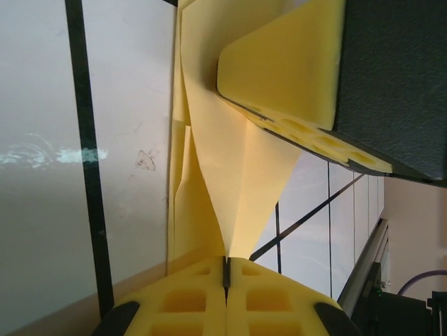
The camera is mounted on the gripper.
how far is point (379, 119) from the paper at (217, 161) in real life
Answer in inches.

Approximately 2.1 in.

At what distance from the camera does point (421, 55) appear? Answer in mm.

Point (421, 55) sits about 69 mm away.

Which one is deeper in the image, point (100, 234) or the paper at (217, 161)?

The more distant is the paper at (217, 161).

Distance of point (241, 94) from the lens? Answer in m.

The depth is 0.085 m.

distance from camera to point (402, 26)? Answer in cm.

I'd estimate 6.7 cm.

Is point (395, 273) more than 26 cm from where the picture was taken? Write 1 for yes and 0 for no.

1

